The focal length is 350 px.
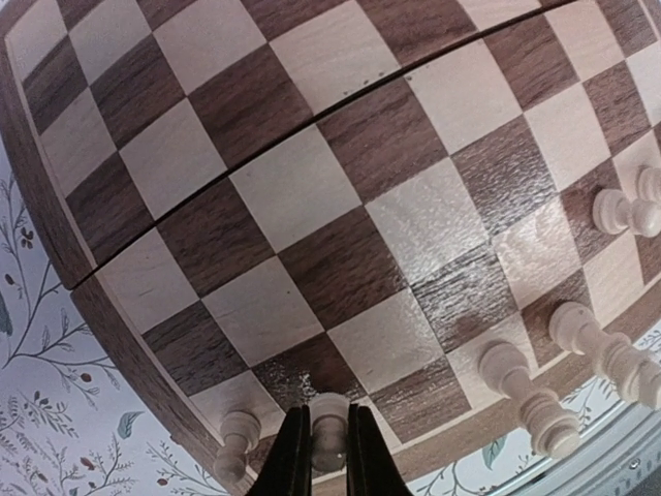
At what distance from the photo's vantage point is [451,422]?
119mm

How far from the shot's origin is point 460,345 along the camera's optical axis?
0.112 m

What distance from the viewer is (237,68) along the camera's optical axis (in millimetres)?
97

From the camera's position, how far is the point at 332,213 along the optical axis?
105 millimetres

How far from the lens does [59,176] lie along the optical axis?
104 mm

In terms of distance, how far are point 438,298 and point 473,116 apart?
59mm

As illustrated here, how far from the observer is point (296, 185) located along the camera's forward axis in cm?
10.3

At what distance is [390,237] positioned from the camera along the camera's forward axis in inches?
4.16

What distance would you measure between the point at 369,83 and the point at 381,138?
1.8 cm

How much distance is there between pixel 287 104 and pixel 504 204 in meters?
0.074

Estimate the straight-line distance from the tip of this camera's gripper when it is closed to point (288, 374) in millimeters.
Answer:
26

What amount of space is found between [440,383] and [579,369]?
65 mm

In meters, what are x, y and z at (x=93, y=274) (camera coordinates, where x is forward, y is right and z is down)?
(0.110, -0.087, 0.012)

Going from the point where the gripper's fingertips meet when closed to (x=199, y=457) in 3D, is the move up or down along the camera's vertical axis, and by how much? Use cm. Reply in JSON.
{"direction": "down", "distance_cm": 4.0}

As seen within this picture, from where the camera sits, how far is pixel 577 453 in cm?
15.3

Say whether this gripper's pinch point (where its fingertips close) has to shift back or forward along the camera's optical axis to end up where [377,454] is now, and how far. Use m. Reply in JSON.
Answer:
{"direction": "back", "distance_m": 0.027}

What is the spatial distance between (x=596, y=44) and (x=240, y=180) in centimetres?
13.8

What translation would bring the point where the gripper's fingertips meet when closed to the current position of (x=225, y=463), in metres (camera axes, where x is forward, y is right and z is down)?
(0.002, -0.033, 0.020)

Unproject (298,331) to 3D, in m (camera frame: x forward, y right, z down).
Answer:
(0.112, -0.009, 0.029)

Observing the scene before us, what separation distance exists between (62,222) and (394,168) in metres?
0.121

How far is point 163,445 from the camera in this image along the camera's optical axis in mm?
155

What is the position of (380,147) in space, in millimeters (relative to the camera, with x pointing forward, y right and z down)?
(101, 16, -28)
